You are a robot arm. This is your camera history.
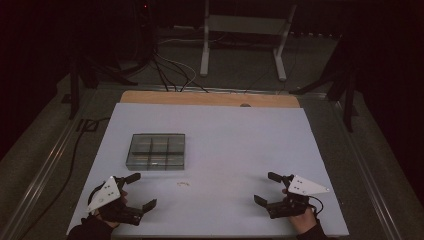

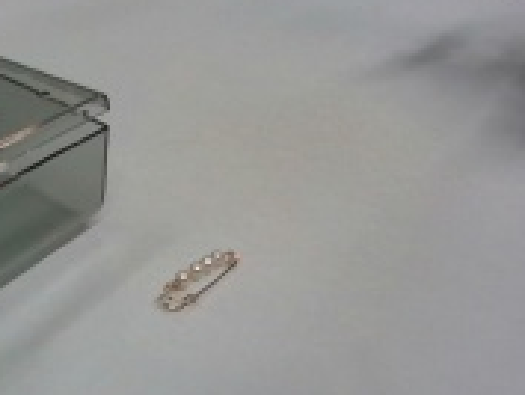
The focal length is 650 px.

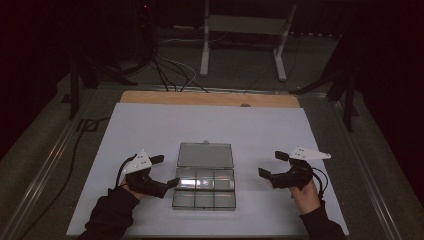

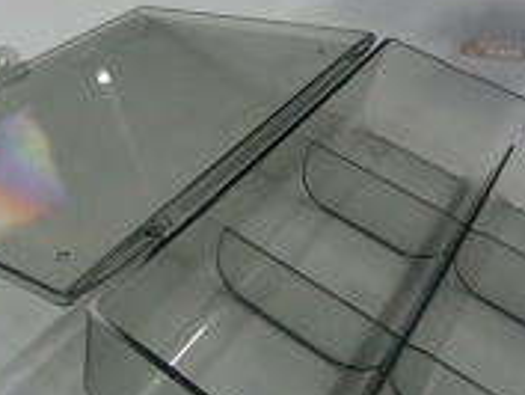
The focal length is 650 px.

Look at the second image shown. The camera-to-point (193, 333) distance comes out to 211 millimeters.
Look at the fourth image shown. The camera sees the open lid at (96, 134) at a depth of 251 millimeters.
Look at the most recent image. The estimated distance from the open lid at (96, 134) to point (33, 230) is 56 millimeters.
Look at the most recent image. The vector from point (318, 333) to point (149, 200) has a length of 75 millimeters.
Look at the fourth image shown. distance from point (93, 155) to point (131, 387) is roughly 117 millimeters
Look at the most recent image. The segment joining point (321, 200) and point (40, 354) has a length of 123 millimeters.
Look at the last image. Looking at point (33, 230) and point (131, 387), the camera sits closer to point (131, 387).
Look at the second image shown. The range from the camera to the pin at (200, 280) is 232 millimeters.
